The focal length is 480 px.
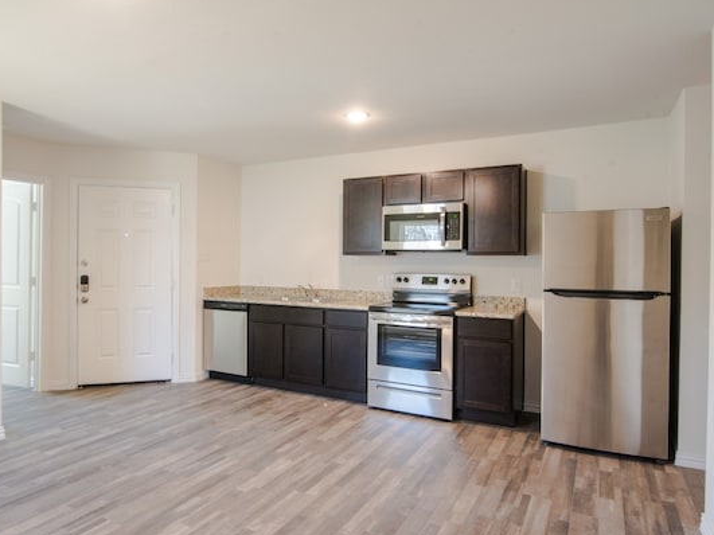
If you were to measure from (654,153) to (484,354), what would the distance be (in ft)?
6.69

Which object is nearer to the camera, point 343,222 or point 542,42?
point 542,42

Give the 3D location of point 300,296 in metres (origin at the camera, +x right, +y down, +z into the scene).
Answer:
(-0.62, 0.32, 5.22)

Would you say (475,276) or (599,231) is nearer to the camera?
(599,231)

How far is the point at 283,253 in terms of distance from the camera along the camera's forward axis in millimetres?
5388

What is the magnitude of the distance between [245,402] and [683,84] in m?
4.00

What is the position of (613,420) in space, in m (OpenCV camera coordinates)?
(1.68, 1.00, 3.27)

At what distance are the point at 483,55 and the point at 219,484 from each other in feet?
9.14

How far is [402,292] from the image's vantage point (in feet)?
15.3

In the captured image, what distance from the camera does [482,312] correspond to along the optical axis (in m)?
3.88

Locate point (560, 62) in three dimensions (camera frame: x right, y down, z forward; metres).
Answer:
(1.13, -1.14, 2.76)

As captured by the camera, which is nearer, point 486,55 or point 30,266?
point 486,55

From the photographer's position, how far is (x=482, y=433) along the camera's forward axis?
3.66 metres

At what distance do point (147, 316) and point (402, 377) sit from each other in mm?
2686

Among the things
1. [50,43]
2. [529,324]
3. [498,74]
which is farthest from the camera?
[529,324]

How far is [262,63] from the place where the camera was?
2702 millimetres

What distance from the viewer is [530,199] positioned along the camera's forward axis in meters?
4.23

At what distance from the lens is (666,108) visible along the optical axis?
3581 millimetres

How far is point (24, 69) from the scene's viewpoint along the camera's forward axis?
271cm

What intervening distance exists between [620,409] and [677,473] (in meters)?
0.45

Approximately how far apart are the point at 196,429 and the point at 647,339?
317 centimetres

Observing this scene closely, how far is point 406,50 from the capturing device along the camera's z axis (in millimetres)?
2554

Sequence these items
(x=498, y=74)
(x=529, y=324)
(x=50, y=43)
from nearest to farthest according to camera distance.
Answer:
(x=50, y=43) → (x=498, y=74) → (x=529, y=324)
